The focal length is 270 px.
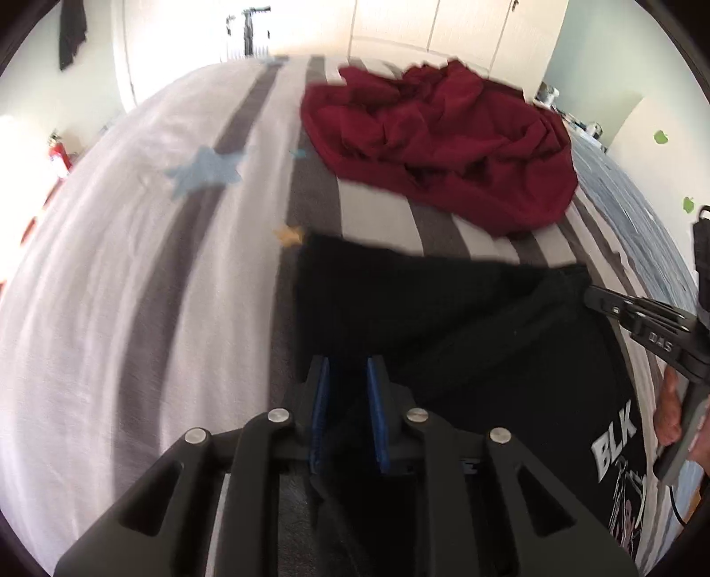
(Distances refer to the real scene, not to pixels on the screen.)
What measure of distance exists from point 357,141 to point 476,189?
11.1 cm

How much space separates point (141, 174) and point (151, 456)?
243 millimetres

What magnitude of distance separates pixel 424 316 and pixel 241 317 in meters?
0.095

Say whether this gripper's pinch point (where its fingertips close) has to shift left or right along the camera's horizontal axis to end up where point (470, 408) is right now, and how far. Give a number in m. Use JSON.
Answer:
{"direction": "right", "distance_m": 0.066}

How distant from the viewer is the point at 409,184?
20.2 centimetres

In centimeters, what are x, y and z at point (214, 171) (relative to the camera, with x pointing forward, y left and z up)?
(19.4, 11.4, 10.0)

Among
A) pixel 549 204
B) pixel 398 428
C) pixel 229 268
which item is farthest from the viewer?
pixel 549 204

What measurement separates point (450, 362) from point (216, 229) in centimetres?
16.2

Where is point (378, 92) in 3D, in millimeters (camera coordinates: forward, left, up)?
(259, -35, 233)

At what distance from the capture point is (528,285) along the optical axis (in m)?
0.176

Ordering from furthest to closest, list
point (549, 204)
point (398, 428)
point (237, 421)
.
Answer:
point (549, 204), point (237, 421), point (398, 428)

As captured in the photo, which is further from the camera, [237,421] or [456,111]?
[456,111]

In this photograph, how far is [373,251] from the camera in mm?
152

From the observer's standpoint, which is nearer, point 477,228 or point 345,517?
point 345,517

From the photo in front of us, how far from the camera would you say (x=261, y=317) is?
0.131 m

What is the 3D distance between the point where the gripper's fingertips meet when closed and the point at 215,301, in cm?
7.6

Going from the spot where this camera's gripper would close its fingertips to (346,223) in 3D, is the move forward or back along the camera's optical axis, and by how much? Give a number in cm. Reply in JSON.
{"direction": "forward", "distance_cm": 4.5}

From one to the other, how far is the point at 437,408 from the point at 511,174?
0.230 meters

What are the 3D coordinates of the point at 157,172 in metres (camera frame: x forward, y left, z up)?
(0.190, 0.179, 0.108)

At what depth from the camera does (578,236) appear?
0.228 metres

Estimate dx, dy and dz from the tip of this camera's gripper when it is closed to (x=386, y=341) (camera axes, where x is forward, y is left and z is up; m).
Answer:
(-0.001, -0.018, 0.009)

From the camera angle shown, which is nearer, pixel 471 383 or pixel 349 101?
pixel 471 383

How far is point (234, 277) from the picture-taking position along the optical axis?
0.141 metres

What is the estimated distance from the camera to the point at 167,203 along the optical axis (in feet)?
0.552

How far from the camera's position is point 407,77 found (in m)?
0.318

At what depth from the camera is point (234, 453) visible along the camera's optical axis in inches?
2.48
